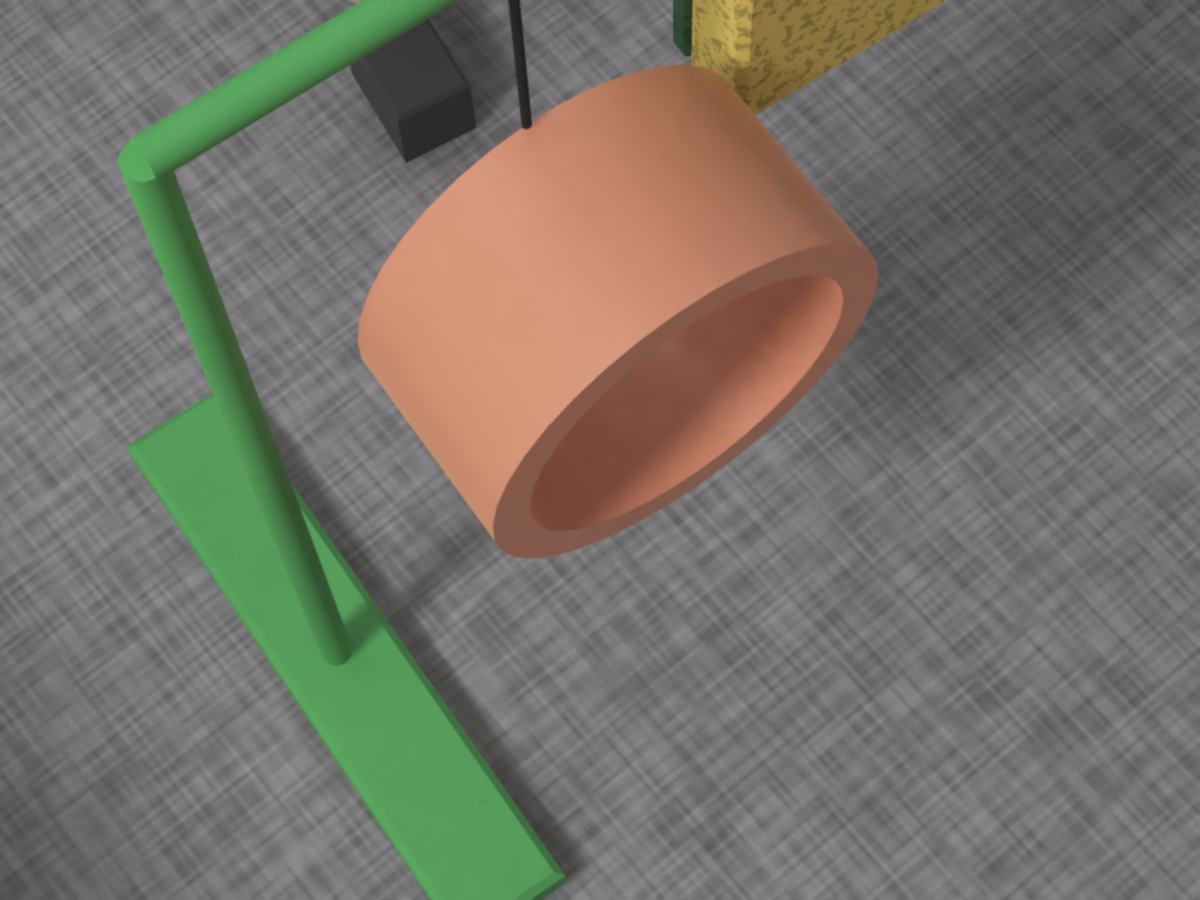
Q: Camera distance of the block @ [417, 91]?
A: 68.1 centimetres.
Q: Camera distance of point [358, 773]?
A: 62.3 centimetres.
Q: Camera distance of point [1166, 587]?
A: 64.9 centimetres.
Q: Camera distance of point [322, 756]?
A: 63.7 centimetres.
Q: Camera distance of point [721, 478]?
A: 66.3 centimetres.
